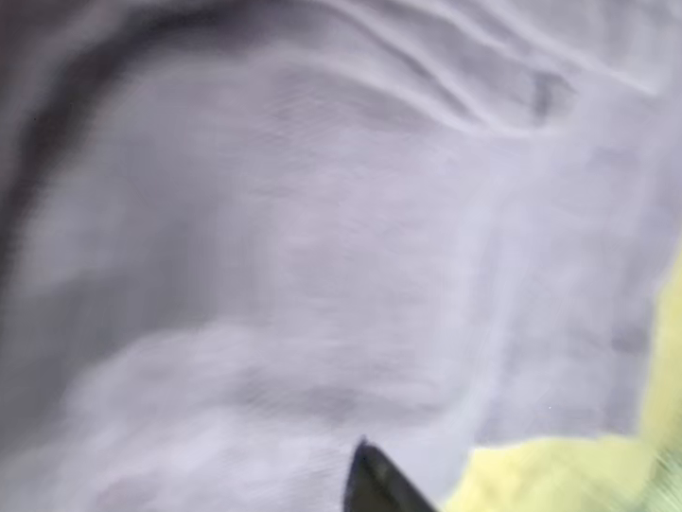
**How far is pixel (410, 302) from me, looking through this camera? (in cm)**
15.3

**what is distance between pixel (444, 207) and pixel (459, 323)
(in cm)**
4.7

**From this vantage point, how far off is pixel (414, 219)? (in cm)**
13.4

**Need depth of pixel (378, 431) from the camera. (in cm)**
18.0

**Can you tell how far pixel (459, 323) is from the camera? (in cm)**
17.8

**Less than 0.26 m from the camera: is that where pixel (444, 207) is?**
Yes.

